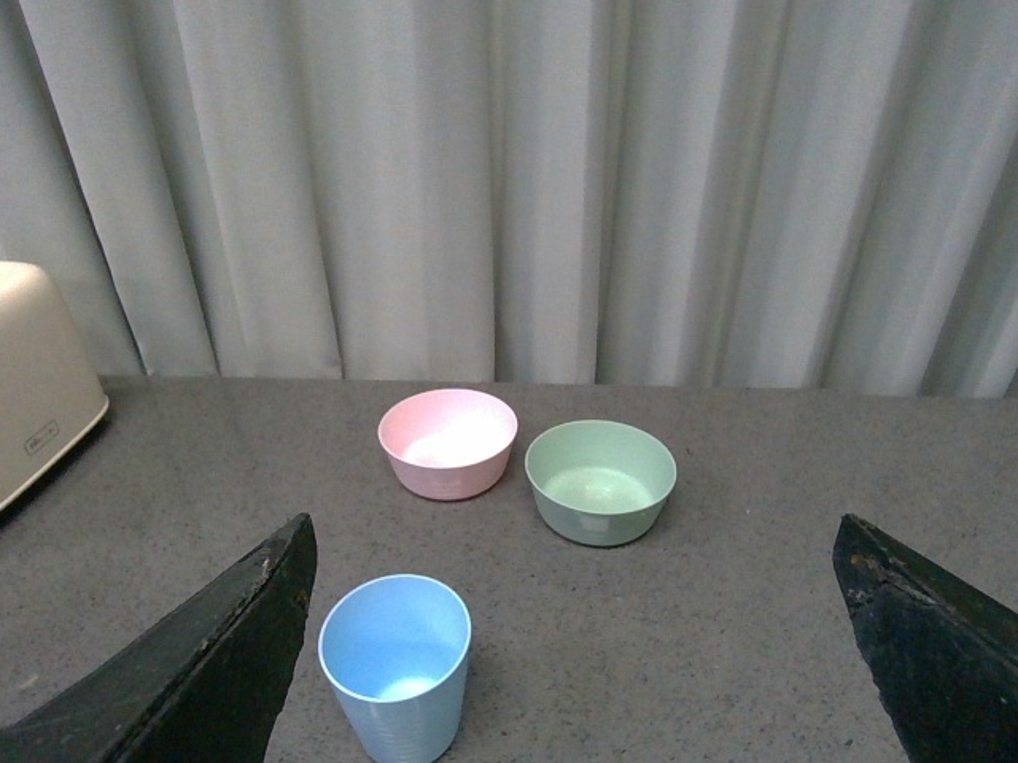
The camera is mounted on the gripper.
the green round plastic bowl at column 602, row 476 physical width ... 0.114 m
Distance (the green round plastic bowl at column 602, row 476, the free blue cup at column 393, row 639) ... 0.243 m
width across the pink round plastic bowl at column 447, row 437 ... 0.113 m
the pink round plastic bowl at column 447, row 437 range from camera ... 0.601 m
the free blue cup distance from viewpoint ... 0.371 m
